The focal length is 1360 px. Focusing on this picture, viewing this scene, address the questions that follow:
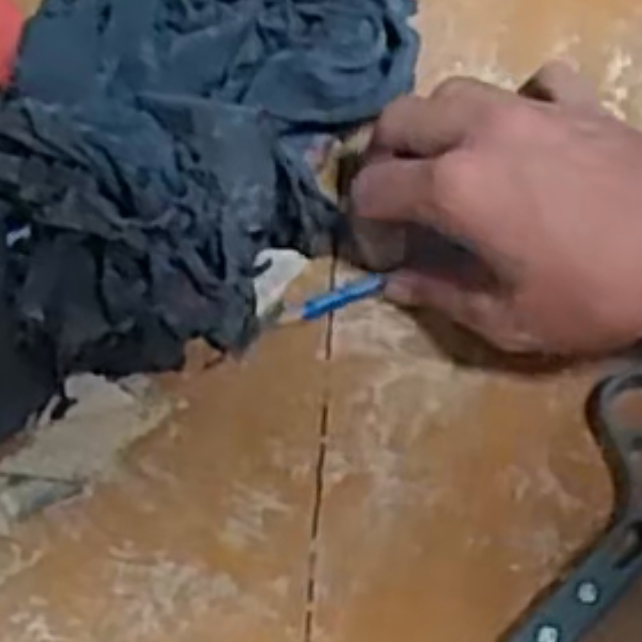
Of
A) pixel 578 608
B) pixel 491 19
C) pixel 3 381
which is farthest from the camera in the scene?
pixel 491 19

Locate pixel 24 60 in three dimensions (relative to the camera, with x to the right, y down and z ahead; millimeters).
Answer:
(-110, -96, 516)

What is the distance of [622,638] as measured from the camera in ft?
1.421

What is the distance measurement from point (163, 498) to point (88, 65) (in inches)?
6.59

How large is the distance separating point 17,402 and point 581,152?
0.700 ft

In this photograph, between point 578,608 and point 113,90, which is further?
point 113,90

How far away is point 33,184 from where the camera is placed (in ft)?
1.557

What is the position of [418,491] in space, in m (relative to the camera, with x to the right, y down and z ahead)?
(0.034, 0.060, 0.475)

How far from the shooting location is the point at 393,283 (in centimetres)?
50.2

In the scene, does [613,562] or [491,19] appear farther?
[491,19]

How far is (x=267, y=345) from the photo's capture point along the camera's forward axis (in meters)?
0.508

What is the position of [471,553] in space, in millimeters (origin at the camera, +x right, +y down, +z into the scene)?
(51, 80, 461)

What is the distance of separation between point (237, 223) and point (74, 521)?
0.121 metres

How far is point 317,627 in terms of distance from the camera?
1.484 ft

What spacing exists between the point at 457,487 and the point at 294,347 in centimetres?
8.2

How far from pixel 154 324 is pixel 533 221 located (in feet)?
0.484

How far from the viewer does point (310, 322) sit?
0.507 m

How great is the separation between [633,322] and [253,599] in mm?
157

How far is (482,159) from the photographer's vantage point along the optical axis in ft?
1.445

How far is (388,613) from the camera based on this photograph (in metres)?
0.453

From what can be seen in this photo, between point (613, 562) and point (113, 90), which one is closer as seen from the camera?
point (613, 562)

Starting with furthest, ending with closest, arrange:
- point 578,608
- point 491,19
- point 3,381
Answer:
point 491,19 → point 3,381 → point 578,608

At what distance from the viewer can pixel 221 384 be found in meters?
0.501
